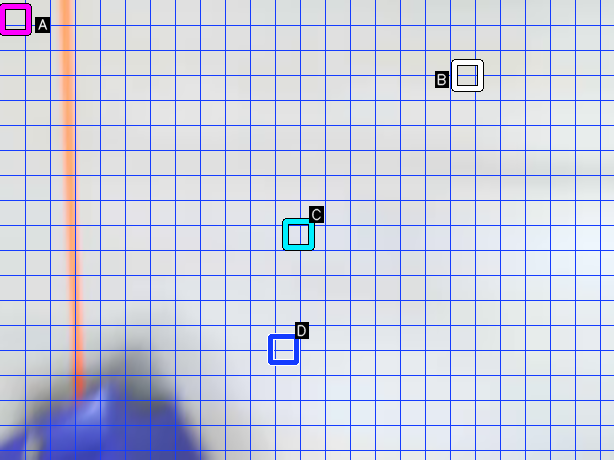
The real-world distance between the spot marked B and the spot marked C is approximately 0.090 m.
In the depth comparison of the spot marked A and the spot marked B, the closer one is the spot marked B.
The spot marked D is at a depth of 0.264 m.
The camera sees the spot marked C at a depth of 0.267 m.
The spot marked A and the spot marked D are 0.242 m apart.
